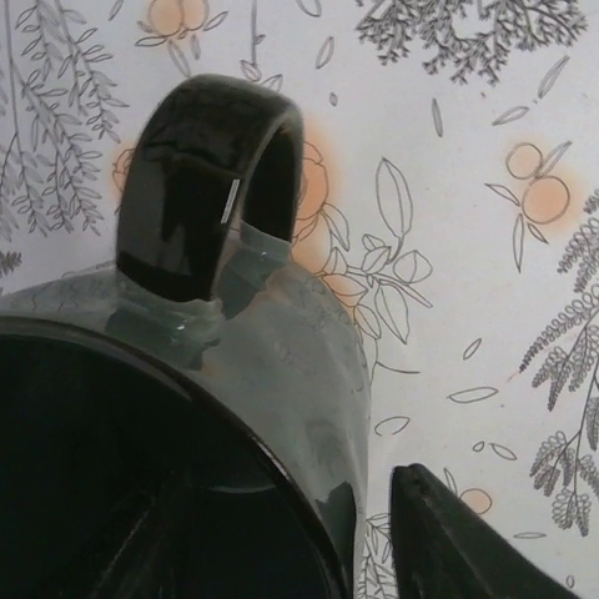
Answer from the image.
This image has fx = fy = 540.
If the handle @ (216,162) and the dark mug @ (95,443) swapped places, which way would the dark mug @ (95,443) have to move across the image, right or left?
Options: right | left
right

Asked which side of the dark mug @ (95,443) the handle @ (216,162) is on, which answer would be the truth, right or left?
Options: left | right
right

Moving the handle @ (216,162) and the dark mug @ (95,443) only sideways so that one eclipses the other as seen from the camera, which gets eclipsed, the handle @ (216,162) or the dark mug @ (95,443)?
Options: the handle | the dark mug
the dark mug

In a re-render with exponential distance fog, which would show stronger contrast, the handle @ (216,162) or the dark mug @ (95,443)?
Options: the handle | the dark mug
the handle

